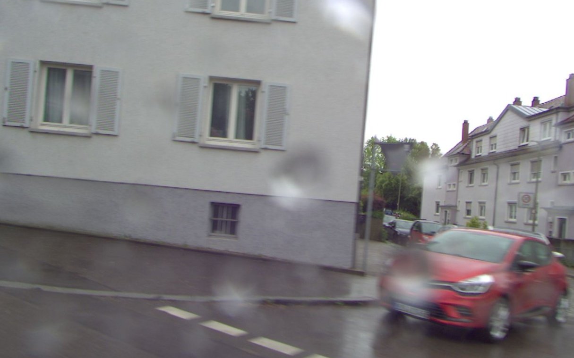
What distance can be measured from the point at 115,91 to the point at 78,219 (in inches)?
112

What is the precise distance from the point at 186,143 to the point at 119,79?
77.6 inches

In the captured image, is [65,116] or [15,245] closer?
[15,245]

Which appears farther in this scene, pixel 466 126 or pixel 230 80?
pixel 466 126

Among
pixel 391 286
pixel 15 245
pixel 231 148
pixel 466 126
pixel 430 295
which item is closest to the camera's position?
pixel 430 295

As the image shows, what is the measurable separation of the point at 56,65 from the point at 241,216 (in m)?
5.21

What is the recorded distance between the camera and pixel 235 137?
10.6 m

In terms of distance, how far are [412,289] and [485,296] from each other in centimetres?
90

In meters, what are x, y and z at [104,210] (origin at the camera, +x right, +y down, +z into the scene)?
(-4.01, 0.67, 10.29)

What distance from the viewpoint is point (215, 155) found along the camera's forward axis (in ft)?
34.0

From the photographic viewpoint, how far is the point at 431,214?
5122 centimetres

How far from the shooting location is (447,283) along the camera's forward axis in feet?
19.3

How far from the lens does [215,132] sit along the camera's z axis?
34.9ft

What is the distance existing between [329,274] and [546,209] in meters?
23.3

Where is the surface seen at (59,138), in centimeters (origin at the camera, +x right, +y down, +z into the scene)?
(-496, -83, 1032)

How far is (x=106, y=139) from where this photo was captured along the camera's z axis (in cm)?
1035

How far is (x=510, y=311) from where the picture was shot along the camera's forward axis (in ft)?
20.6

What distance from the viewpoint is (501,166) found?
3550cm

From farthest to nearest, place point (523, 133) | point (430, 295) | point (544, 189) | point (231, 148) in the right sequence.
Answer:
point (523, 133) → point (544, 189) → point (231, 148) → point (430, 295)

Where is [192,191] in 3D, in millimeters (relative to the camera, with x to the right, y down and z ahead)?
(-2069, 272, 10347)

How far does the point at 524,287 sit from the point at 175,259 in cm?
596

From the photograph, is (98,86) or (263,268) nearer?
(263,268)

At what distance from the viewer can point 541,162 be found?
1191 inches
